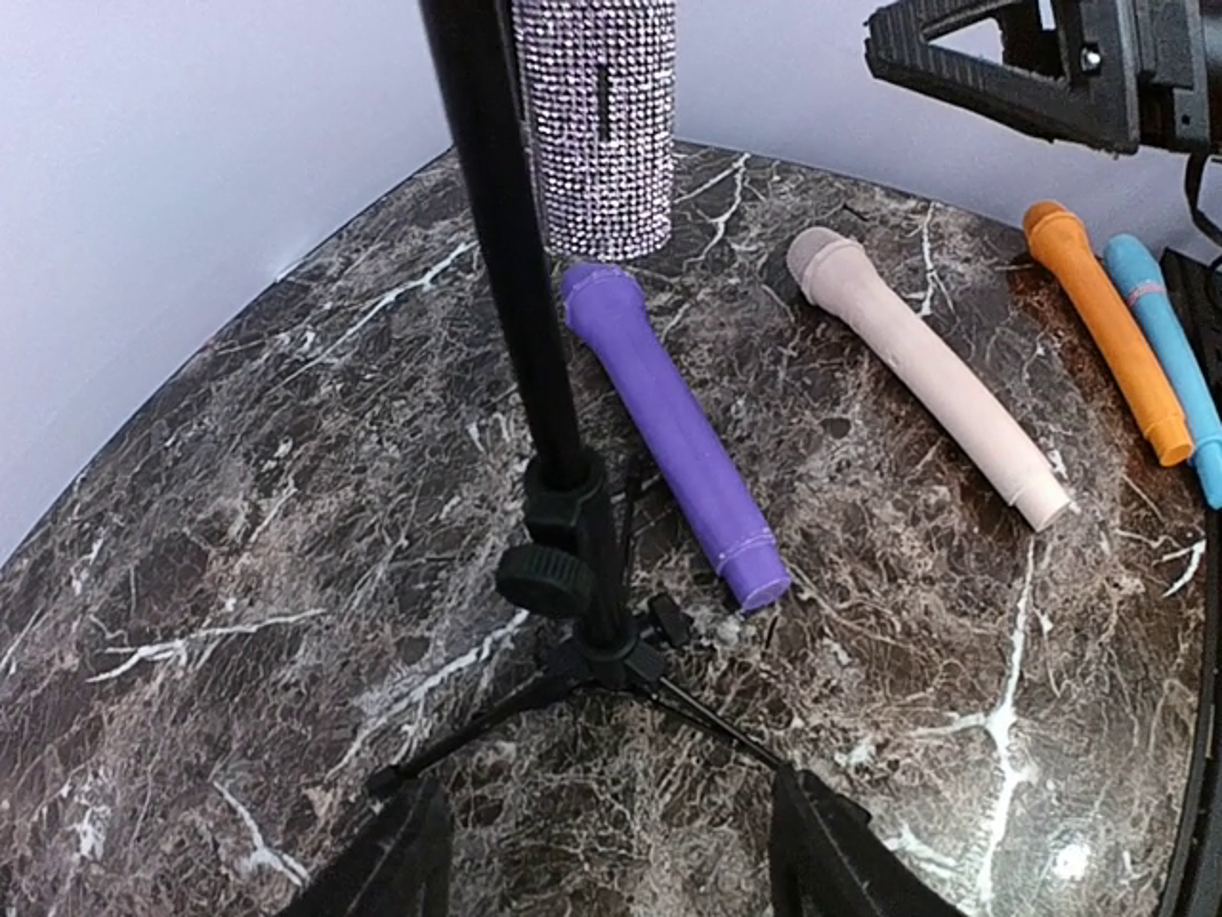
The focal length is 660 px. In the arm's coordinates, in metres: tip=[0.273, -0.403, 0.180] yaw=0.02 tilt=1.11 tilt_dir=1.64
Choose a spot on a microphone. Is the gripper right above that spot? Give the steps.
Microphone: at (833, 272)
Where the gripper would land: (653, 871)
Error right in the picture ~ 0.130 m
Error up in the picture ~ 0.304 m
Picture right, in the arm's axes = (cos(yaw), sin(yaw)) = (cos(0.02), sin(0.02)) = (1.000, 0.020)
Picture up, in the arm's axes = (-sin(yaw), cos(yaw)) = (-0.020, 1.000)
Move = error right * picture right + error up * picture up = 0.130 * (1.000, 0.020) + 0.304 * (-0.020, 1.000) = (0.124, 0.307) m
New position = tip + move = (0.273, -0.403) + (0.124, 0.307) = (0.397, -0.096) m
Length of the move = sqrt(0.124**2 + 0.307**2) = 0.331 m
Lined up (within 0.02 m)? 0.331 >= 0.02, so no
